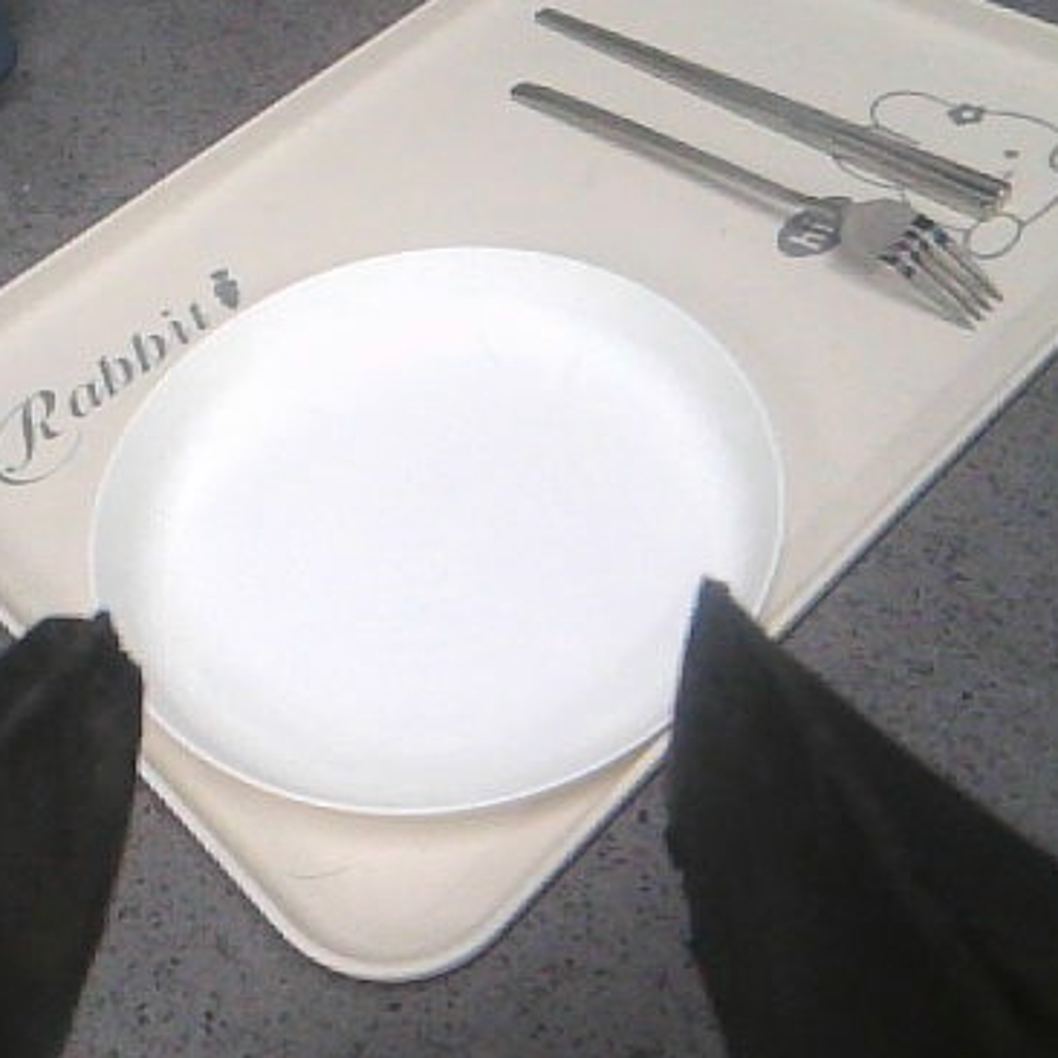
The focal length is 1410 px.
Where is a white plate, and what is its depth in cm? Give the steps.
Position in the image: (411, 524)
Endpoints: (93, 530), (779, 530)
Span in the image = 779 − 93 = 686 px
Real span ≈ 18.1 cm
Depth = focal length × real span ÷ span in the image = 1410 × 18.1 ÷ 686 = 37.2 cm
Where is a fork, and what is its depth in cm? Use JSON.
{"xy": [886, 235], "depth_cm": 43.8}
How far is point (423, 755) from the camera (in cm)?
34.2
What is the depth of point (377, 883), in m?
0.326
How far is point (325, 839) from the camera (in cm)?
33.5
